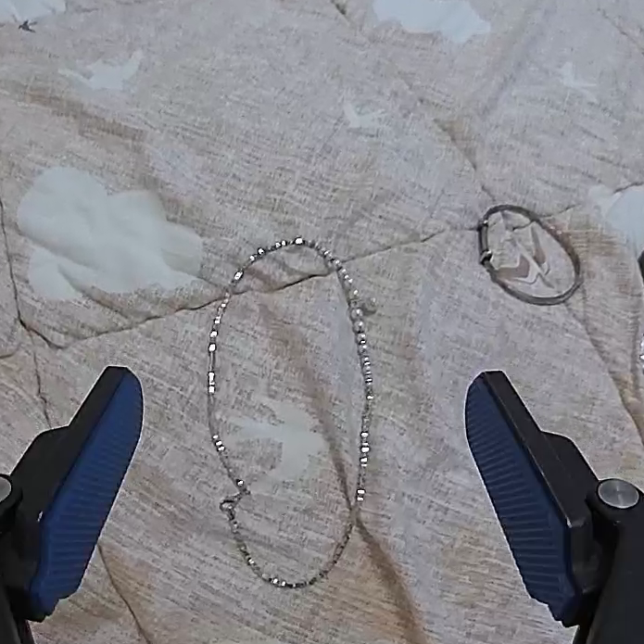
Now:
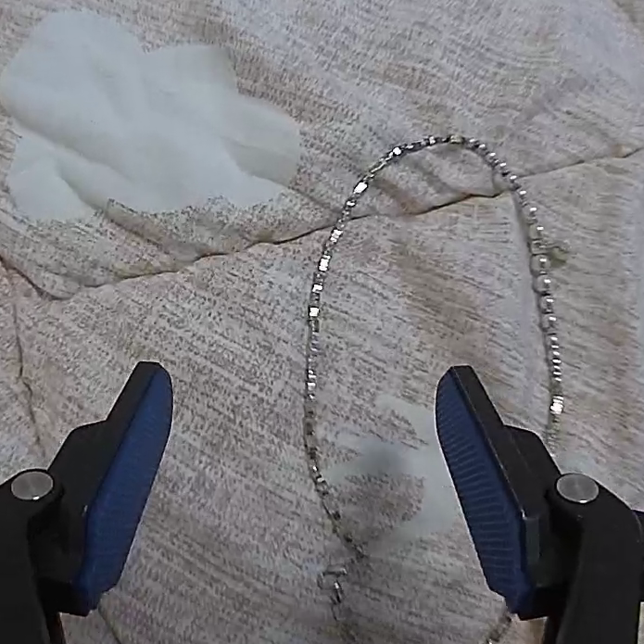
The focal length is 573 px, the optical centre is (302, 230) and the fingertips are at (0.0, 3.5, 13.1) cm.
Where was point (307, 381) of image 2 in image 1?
[208, 386]
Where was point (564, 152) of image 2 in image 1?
[376, 242]
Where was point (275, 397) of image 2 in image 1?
[190, 394]
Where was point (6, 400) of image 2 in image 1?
[31, 405]
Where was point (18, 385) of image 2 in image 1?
[37, 397]
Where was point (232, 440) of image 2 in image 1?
[165, 419]
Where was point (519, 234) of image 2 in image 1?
[341, 297]
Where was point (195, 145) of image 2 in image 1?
[141, 253]
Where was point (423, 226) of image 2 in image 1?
[279, 296]
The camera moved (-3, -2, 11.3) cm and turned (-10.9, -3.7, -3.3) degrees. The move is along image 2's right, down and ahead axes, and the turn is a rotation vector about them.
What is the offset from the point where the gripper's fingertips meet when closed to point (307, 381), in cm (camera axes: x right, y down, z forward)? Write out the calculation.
Match in image 1: (208, 386)
Lens distortion: small
With the camera's turn undone = (208, 386) rotated by (10.9, 3.7, 3.3) degrees = (243, 268)
Shift in y = 268 − 381 = -113 px
Pixels from centre = 268 − 230 = 38 px
Depth = (focal length × move down − pixels from centre × move ahead) ÷ shift = (573 × (-2) − 38 × 11.3) ÷ (-113) = (-1146 − 429.4) ÷ (-113) = -1575.4 ÷ (-113) = 13.9 cm
Right of the camera = (x − centre x) × depth ÷ focal length = (307 − 302) × 13.9 ÷ 573 = 0.1 cm
Down from the camera = (y − centre y) × depth ÷ focal length = (381 − 230) × 13.9 ÷ 573 = 3.7 cm
From the fingertips = (right, down, depth) − fingertips = (0.1, 3.7, 13.9) − (0.0, 3.5, 13.1) = (0.1, 0.2, 0.8) cm
If I closed now, would that point be between the fingertips? maybe
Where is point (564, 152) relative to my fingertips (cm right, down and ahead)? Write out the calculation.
Match in image 1: (376, 242)
Lens distortion: too large to triangulate
Depth ≈ 17.8 cm
Right of the camera ≈ 8.9 cm
Down from the camera ≈ -2.6 cm
From the fingertips = (right, down, depth) − fingertips = (8.9, -2.6, 17.8) − (0.0, 3.5, 13.1) = (8.9, -6.1, 4.7) cm
If I closed now, would that point be between the fingertips? no
